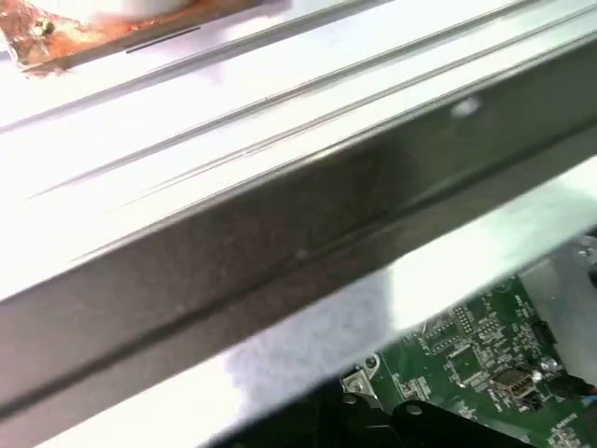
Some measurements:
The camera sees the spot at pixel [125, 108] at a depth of 20 centimeters.
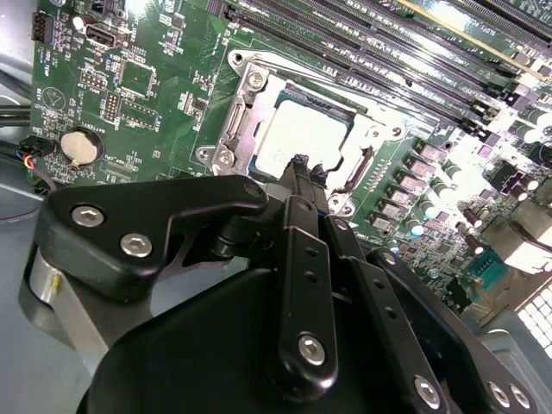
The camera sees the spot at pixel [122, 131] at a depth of 19 centimeters.
